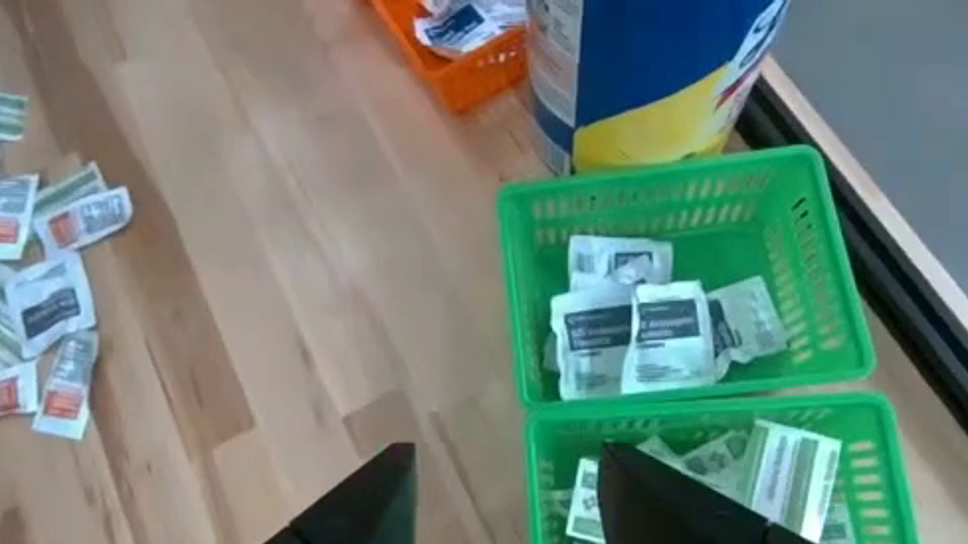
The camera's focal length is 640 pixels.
The vertical direction in the picture that takes the thin packet at (62, 414) to the white antiseptic packet at (50, 289) is up.
In order to be centred horizontally, the white antiseptic packet at (50, 289) would have to be shifted to the right.
